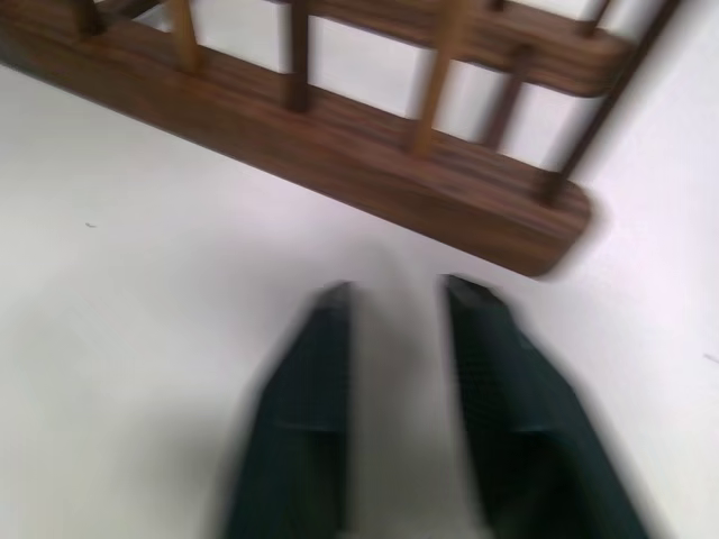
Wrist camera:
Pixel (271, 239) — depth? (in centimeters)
13.1
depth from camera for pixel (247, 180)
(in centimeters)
14.4
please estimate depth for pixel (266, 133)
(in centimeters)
13.6
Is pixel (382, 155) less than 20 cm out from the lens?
Yep.
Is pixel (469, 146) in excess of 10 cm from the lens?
Yep.
